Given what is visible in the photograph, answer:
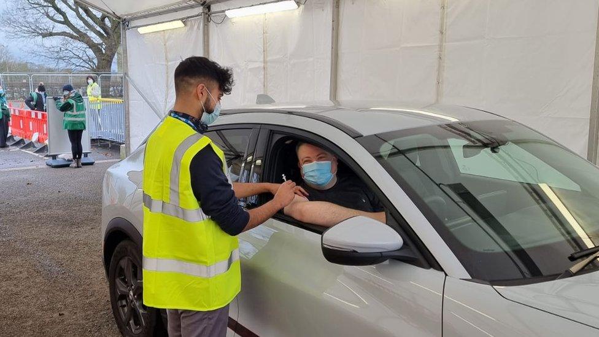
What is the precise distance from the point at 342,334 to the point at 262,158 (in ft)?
3.37

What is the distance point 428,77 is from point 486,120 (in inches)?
132

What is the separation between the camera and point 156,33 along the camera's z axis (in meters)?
10.2

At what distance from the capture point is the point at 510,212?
199cm

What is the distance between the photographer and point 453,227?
70.8 inches

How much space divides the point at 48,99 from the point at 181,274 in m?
10.8

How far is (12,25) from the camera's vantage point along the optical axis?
1175 inches

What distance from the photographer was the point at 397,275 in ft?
5.78

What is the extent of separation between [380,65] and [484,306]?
5.08 m

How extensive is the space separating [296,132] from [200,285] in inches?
32.1

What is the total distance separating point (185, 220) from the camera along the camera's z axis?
2055 mm

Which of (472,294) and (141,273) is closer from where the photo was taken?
(472,294)

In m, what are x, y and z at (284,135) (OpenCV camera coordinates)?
(-0.07, -0.16, 2.47)

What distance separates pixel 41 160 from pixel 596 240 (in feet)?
44.0

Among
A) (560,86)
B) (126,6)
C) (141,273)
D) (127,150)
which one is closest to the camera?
(141,273)

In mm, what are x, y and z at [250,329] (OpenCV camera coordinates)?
(-225, 740, 2328)

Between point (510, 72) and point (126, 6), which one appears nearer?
point (510, 72)

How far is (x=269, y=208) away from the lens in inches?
86.0

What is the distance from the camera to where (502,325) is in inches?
58.5

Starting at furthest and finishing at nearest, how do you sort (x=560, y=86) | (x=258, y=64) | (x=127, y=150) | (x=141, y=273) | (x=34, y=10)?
(x=34, y=10), (x=127, y=150), (x=258, y=64), (x=560, y=86), (x=141, y=273)

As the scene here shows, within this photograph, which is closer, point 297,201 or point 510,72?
point 297,201

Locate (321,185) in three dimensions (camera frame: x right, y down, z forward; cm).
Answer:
(11, 8, 249)

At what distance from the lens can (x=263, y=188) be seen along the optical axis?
2.44m
